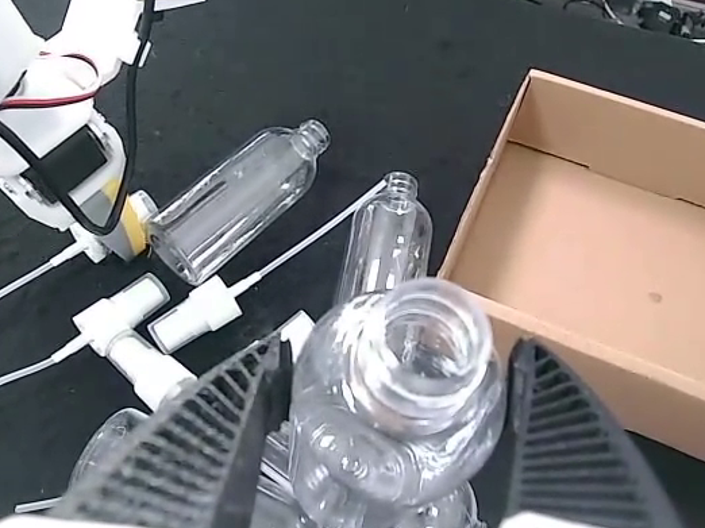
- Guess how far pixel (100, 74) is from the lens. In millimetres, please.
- 241mm
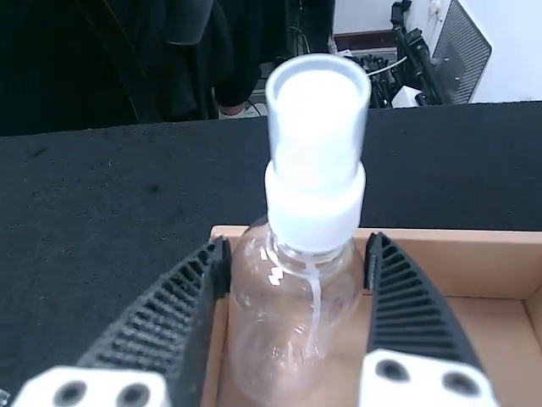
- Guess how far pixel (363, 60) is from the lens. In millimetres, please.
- 1372mm
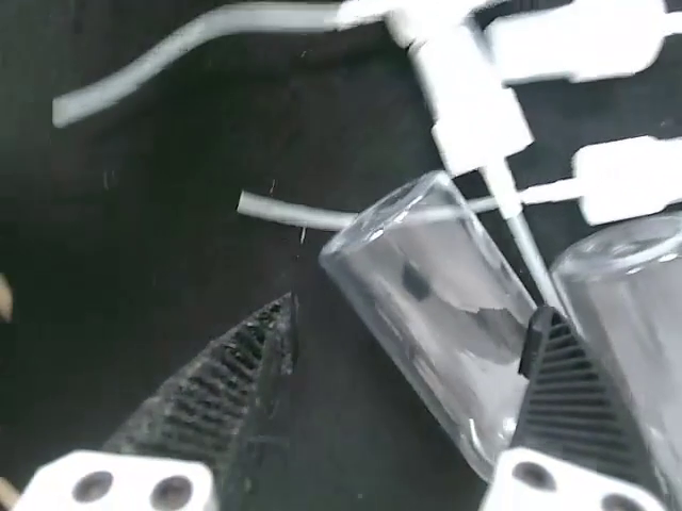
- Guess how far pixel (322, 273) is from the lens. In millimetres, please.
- 162mm
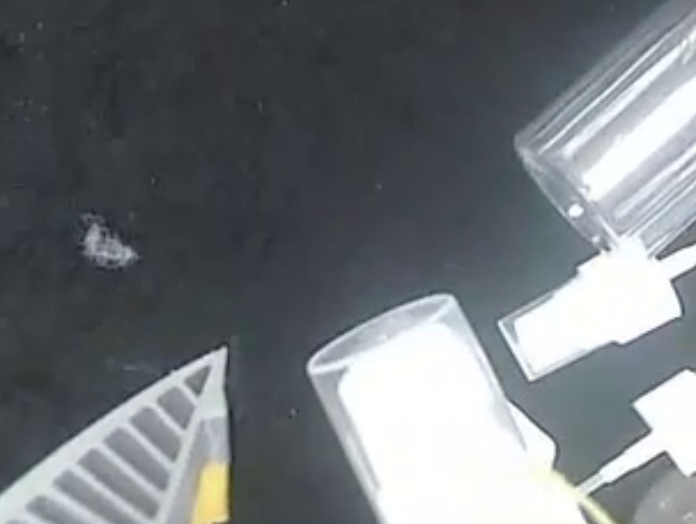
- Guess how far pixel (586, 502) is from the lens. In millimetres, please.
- 279mm
